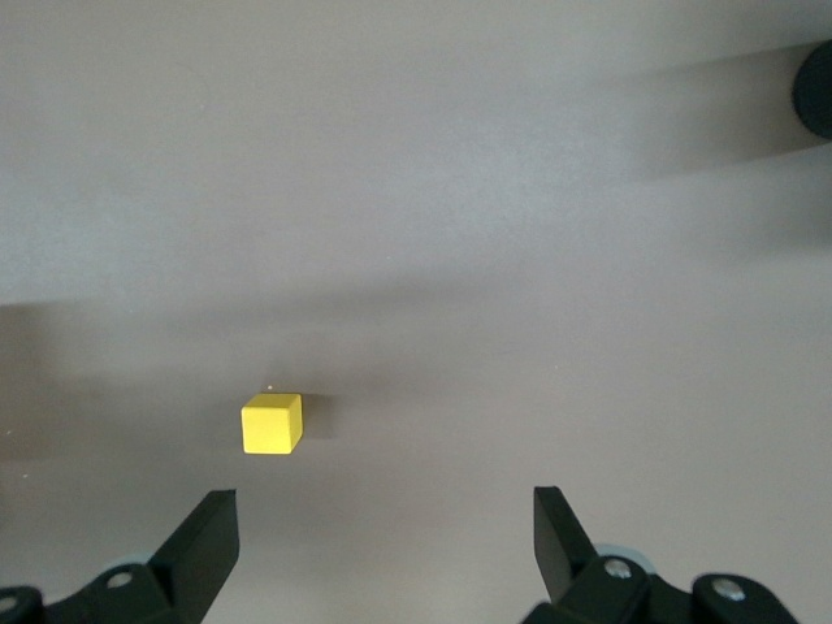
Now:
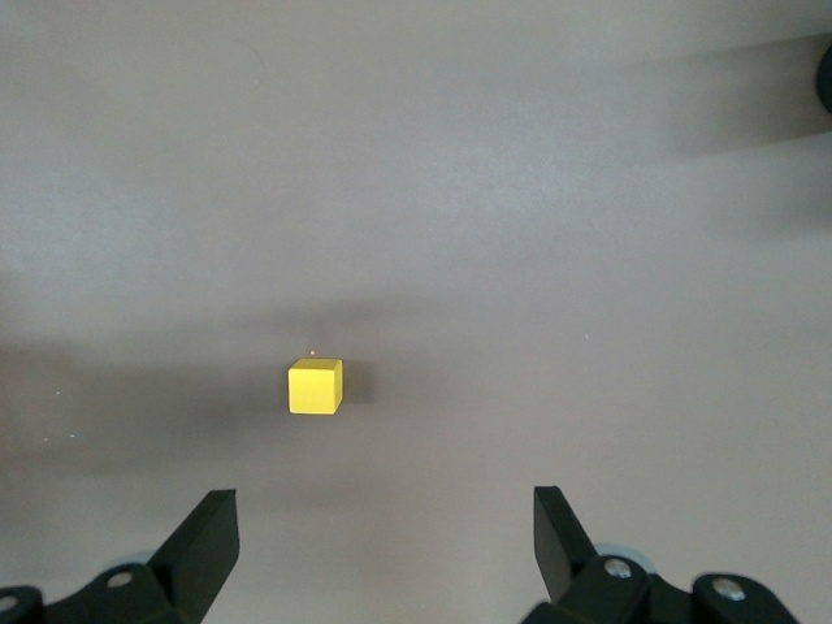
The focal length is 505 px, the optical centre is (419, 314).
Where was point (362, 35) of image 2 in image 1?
[310, 55]
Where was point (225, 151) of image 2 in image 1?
[172, 179]
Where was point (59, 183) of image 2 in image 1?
[0, 216]
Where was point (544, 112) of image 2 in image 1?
[504, 132]
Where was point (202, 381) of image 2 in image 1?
[157, 417]
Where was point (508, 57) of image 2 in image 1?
[466, 75]
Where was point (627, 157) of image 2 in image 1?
[594, 179]
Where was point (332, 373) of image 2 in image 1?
[287, 412]
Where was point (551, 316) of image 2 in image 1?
[518, 346]
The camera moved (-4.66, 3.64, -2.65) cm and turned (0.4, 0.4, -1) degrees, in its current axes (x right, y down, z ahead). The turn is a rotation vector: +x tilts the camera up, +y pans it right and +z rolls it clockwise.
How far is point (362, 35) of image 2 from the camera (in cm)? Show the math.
Match in image 1: (310, 55)
Lens distortion: small
Without the rotation = (310, 55) rotated by (-0.4, -0.4, 1) degrees = (311, 57)
Parallax in x = 311 - 362 = -51 px
Pixels from centre = 311 - 419 = -108 px
Depth = (focal length × move right - pixels from centre × move ahead) / parallax = (505 × (-4.66) - (-108) × (-2.65)) / (-51) = (-2353.3 - 286.2) / (-51) = -2639.5 / (-51) = 51.8 cm
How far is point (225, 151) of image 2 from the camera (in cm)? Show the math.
Match in image 1: (172, 179)
Lens distortion: small
Without the rotation = (172, 179) rotated by (-0.4, -0.4, 1) degrees = (170, 178)
Parallax in x = 170 - 225 = -55 px
Pixels from centre = 170 - 419 = -249 px
Depth = (focal length × move right - pixels from centre × move ahead) / parallax = (505 × (-4.66) - (-249) × (-2.65)) / (-55) = (-2353.3 - 659.85) / (-55) = -3013.15 / (-55) = 54.8 cm
